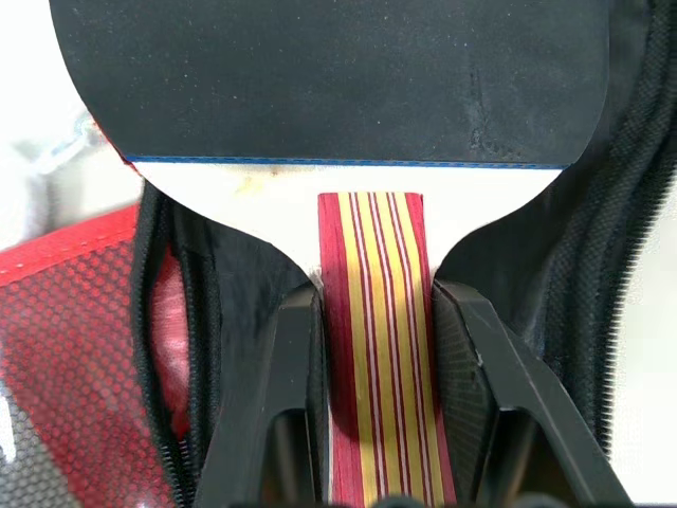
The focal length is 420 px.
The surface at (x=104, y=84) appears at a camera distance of 0.093 meters.
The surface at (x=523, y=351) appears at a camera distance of 0.068 meters.
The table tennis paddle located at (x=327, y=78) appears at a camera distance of 0.097 meters.
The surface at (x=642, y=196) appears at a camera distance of 0.127 meters.
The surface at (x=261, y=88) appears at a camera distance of 0.096 meters.
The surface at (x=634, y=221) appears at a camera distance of 0.127 meters.
